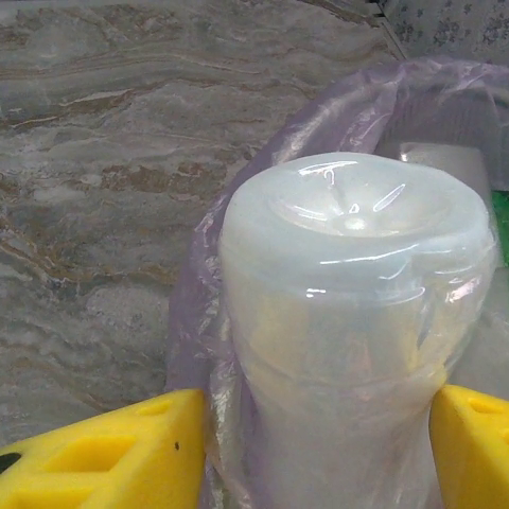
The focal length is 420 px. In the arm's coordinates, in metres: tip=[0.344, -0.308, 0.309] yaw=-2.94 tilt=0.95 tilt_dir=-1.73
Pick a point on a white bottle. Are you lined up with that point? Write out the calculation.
White bottle: pixel (352, 319)
Spot straight below the gripper: (316, 411)
Error right in the picture ≈ -0.005 m, after correcting for the viewing angle (in raw pixels, the point is right of the landing spot)
Error up in the picture ≈ 0.013 m
Picture right, in the arm's axes = (cos(yaw), sin(yaw)) = (cos(-2.94), sin(-2.94)) = (-0.980, -0.200)
Picture up, in the arm's axes = (-sin(yaw), cos(yaw)) = (0.200, -0.980)
Move = error right · picture right + error up · picture up = -0.005 · (-0.980, -0.200) + 0.013 · (0.200, -0.980) = (0.007, -0.012) m
Goal = tip + move = (0.344, -0.308) + (0.007, -0.012) = (0.351, -0.320) m
Distance to move = √(0.007² + (-0.012)²) = 0.014 m
Lined up (within 0.02 m)? 0.014 < 0.02, so yes
